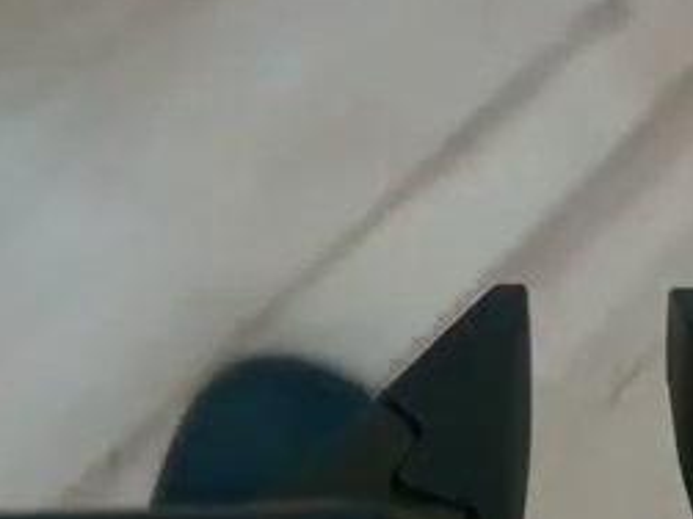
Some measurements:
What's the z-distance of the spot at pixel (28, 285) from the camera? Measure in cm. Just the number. 32.2
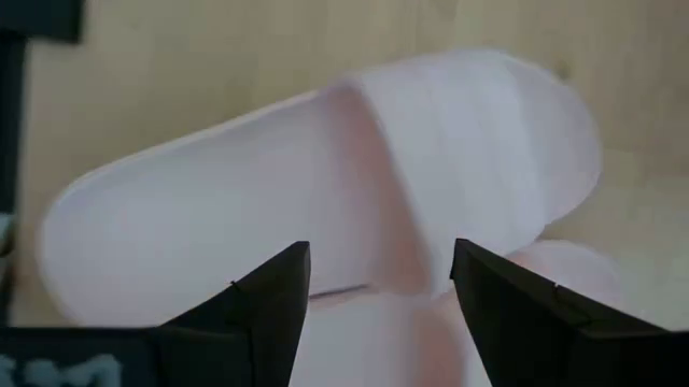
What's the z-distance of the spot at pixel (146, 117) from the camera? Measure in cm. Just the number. 16.1
